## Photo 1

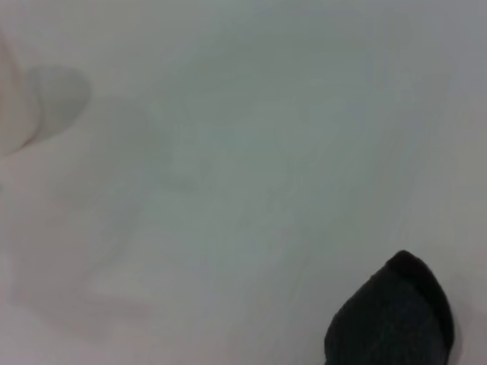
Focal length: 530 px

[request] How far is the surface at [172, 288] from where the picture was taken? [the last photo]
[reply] 10.6 inches
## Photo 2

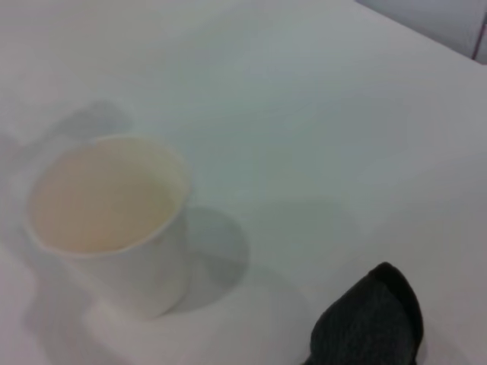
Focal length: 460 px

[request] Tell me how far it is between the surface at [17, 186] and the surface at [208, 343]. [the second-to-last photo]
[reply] 6.2 inches
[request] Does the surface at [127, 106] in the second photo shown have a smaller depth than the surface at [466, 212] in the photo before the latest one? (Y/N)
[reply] N
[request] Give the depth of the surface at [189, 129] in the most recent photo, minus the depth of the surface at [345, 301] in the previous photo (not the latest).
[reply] 4.5 inches
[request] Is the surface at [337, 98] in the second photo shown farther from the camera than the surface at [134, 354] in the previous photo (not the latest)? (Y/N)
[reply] Y
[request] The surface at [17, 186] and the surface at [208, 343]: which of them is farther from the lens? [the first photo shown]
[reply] The surface at [17, 186]
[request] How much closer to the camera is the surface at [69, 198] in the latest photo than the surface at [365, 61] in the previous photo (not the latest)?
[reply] 4.5 inches
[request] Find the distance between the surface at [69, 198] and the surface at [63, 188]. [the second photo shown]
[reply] 0.2 inches
